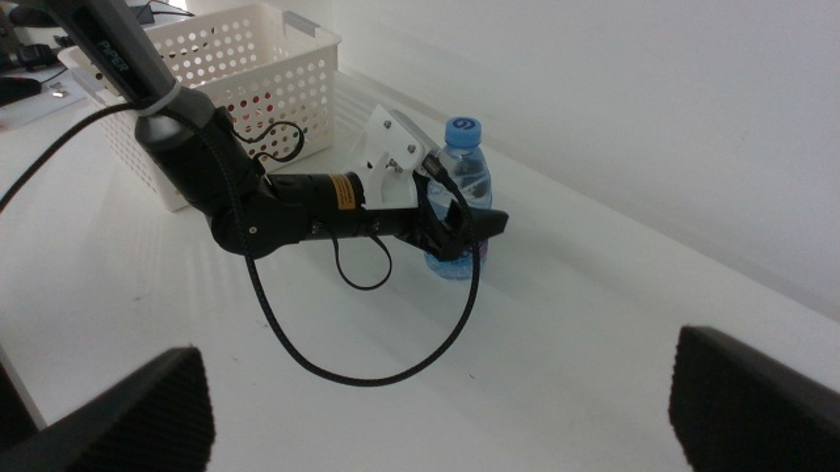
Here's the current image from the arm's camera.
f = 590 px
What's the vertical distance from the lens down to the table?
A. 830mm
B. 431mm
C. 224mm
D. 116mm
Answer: B
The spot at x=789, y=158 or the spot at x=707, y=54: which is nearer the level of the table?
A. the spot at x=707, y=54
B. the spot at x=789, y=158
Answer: B
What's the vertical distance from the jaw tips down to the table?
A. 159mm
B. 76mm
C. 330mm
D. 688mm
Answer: C
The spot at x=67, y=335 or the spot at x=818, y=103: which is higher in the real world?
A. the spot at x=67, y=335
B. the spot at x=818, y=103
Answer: B
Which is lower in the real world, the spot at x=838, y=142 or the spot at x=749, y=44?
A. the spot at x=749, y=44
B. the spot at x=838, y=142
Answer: B
